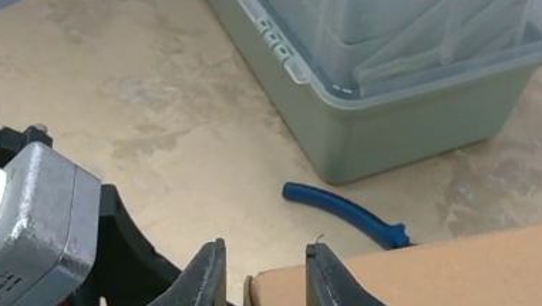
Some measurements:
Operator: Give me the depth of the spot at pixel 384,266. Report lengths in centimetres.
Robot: 25.7 centimetres
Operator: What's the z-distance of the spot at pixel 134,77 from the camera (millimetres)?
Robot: 623 millimetres
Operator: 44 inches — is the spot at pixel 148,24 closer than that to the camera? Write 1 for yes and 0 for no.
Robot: 1
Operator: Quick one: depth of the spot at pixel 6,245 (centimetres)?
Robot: 14.8 centimetres
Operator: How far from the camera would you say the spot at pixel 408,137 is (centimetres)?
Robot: 50.6 centimetres
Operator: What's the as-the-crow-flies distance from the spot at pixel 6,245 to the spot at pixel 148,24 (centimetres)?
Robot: 57.0 centimetres
